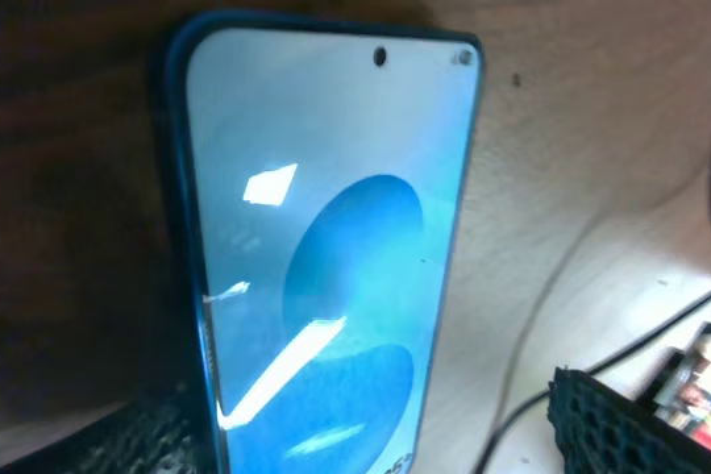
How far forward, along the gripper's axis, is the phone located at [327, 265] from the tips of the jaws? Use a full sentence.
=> Looking down the gripper's axis, the fingertips are behind the phone located at [327, 265] by 0.7 cm.
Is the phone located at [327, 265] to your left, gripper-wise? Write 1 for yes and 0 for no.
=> 1
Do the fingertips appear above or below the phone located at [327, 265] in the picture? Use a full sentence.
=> The fingertips appear below the phone located at [327, 265] in the picture.
